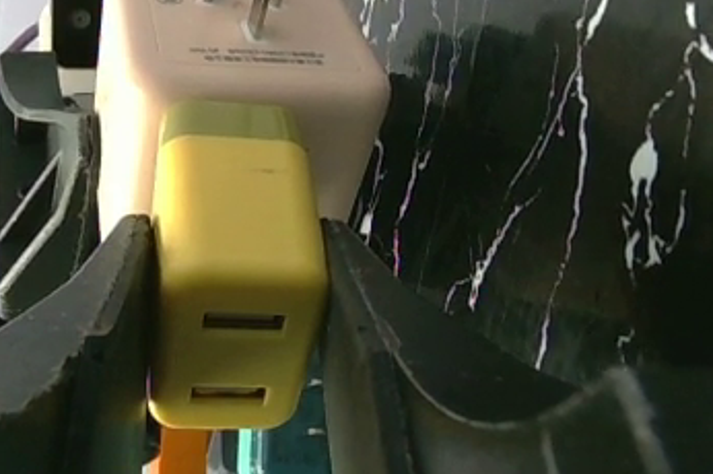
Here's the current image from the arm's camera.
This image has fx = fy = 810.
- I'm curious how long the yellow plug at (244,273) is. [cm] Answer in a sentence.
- At its longest, the yellow plug at (244,273) measures roughly 5.5 centimeters.
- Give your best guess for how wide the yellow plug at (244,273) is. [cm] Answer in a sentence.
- A gripper closing on the yellow plug at (244,273) needs an opening of about 2.4 centimeters.
